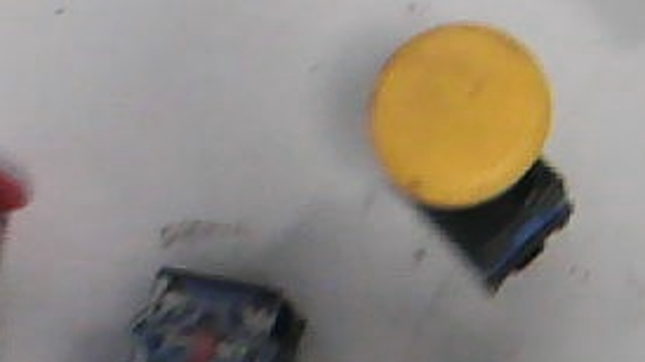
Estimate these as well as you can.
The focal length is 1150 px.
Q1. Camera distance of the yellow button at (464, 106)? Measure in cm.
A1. 21.6 cm

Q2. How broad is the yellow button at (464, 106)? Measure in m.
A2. 0.034 m

